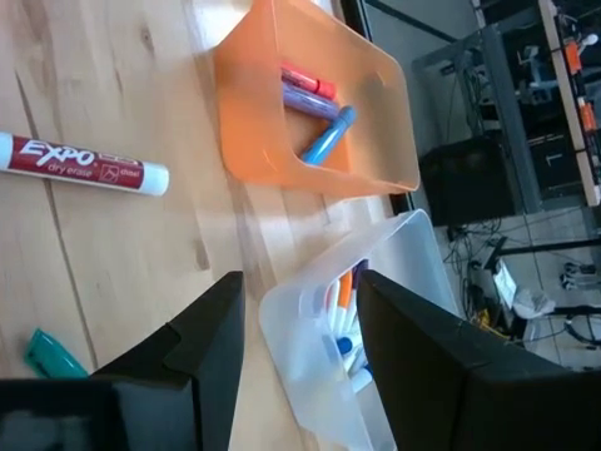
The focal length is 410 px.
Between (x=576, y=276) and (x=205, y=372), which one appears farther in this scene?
(x=576, y=276)

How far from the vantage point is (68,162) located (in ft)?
0.617

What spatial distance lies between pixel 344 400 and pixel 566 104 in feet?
8.566

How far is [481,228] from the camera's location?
298.4cm

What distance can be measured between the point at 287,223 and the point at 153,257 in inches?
4.96

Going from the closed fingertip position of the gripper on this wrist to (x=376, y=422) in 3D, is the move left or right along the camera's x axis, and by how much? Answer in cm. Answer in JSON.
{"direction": "right", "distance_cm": 6.2}

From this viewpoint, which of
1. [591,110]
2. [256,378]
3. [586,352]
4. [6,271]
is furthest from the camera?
[586,352]

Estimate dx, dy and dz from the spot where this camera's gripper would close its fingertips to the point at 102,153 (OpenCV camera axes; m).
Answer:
(-0.105, -0.055, 0.093)

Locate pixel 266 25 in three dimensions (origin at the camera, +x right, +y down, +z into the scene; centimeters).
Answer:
(-2.2, -12.7, 25.6)

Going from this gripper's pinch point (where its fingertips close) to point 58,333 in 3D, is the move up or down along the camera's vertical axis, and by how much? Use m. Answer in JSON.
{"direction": "down", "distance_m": 0.035}

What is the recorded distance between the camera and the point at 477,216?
2.484 m

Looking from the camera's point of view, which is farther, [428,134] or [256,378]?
[428,134]

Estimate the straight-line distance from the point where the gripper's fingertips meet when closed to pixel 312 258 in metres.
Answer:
0.240

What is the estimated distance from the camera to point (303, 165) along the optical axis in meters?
0.253

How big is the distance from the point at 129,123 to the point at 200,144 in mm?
52

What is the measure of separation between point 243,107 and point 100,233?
0.124 m

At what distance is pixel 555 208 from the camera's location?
2507 millimetres

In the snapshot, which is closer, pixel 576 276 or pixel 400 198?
pixel 400 198

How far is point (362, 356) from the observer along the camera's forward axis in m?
0.355

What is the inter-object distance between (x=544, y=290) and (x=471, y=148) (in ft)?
6.563

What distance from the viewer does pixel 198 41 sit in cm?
28.9

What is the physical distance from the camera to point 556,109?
2458 mm

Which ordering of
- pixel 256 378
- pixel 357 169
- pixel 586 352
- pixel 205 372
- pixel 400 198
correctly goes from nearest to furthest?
1. pixel 205 372
2. pixel 256 378
3. pixel 357 169
4. pixel 400 198
5. pixel 586 352

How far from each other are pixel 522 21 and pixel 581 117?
658mm

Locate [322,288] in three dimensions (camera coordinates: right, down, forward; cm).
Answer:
(1.3, 4.0, 26.1)

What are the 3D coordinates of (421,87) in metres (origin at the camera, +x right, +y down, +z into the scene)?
(0.807, -0.930, 2.782)

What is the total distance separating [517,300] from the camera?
3034mm
